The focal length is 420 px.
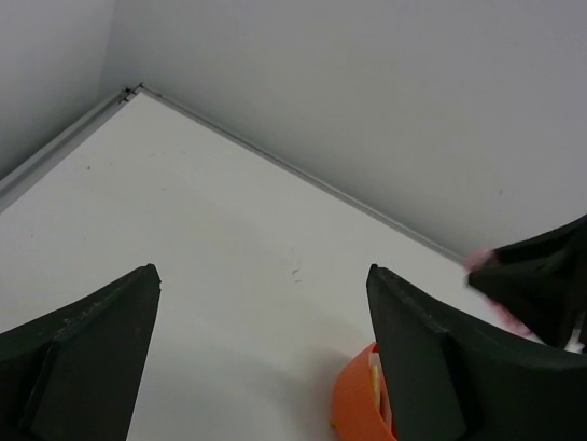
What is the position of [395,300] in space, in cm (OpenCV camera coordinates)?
(2.8, 2.2, 11.6)

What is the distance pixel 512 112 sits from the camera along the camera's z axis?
700 mm

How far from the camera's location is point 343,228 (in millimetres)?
726

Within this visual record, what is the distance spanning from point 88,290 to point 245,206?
0.879 feet

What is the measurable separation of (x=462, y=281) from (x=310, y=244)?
0.318 metres

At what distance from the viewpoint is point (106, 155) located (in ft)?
1.921

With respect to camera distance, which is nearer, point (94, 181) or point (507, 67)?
point (94, 181)

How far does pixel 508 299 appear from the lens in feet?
0.976

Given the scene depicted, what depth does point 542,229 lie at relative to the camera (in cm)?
82.7

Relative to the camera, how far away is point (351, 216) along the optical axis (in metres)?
0.759

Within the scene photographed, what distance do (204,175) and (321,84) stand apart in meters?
0.258

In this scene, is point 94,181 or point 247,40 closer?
point 94,181

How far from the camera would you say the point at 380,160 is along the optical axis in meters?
0.794

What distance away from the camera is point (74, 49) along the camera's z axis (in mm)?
639

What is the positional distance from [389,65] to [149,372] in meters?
0.570

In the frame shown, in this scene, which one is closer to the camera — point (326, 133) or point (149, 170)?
point (149, 170)

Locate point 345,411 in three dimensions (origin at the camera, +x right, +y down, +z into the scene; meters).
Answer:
(0.055, 0.205, 0.451)

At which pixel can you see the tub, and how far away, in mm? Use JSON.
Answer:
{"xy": [363, 423], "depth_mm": 420}
